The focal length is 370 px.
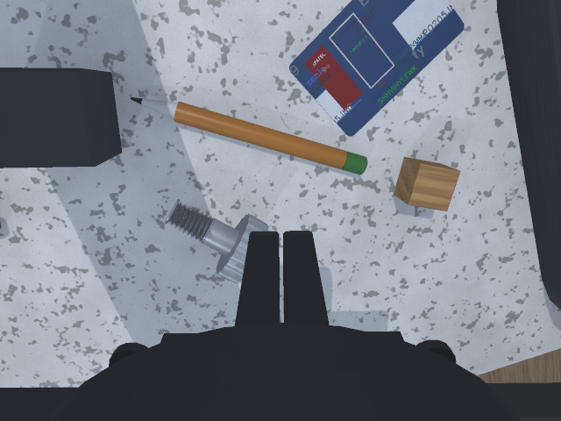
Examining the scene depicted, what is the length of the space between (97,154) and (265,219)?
99 mm

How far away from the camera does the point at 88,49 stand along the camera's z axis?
19.0 centimetres

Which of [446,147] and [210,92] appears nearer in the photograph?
[210,92]

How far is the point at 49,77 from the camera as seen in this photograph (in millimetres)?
155

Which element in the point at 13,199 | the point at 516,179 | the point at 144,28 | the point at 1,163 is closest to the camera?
the point at 1,163

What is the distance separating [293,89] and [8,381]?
265 millimetres

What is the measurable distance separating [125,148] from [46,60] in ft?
0.186

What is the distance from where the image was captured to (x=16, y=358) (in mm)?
241

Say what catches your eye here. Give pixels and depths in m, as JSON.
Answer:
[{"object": "card", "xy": [372, 55], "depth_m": 0.203}, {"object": "bolt", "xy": [219, 237], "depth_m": 0.200}, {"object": "marker", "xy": [257, 135], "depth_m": 0.201}, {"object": "block", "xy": [57, 117], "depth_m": 0.160}]

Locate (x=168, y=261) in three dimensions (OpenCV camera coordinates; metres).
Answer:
(-0.070, 0.032, 0.231)

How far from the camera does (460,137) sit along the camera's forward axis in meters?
0.223

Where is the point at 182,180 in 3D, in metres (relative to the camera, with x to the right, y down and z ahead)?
(-0.057, -0.018, 0.216)

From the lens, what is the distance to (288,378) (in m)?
0.028

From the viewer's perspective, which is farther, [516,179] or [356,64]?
[516,179]

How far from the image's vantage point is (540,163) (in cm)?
21.7

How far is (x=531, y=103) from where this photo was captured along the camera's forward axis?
0.205 metres

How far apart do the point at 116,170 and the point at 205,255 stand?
72 mm

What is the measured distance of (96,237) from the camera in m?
0.221
